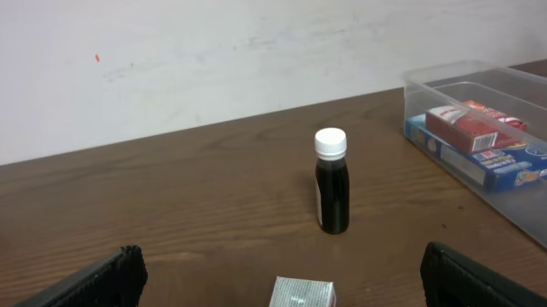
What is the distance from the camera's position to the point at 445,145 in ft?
1.230

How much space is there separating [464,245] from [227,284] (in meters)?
0.236

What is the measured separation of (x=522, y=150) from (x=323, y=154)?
7.09 inches

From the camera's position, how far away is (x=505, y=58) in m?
0.660

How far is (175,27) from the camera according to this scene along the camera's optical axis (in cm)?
52.2

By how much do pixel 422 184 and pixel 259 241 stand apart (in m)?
0.218

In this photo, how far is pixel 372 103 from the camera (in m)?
0.599

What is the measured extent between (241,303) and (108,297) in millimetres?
209

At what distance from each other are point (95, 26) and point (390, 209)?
555 millimetres

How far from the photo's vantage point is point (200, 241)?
33.9cm

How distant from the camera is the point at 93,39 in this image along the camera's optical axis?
0.515m

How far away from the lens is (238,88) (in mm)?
590

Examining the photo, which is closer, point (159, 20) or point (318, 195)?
point (318, 195)

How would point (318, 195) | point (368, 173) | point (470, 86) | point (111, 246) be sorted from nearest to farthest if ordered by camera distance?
point (318, 195) → point (111, 246) → point (368, 173) → point (470, 86)

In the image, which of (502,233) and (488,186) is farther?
(488,186)

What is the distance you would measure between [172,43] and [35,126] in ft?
1.045

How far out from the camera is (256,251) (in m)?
0.315

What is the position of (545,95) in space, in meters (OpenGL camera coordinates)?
(0.329, 0.070, -0.348)

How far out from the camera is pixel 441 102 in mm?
362

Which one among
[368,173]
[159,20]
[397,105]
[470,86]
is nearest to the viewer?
[368,173]

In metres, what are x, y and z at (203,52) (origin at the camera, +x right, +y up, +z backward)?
(-0.131, 0.189, -0.548)

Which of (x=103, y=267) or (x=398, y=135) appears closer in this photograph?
(x=103, y=267)

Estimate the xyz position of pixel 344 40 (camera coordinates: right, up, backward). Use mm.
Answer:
(141, 225, -577)
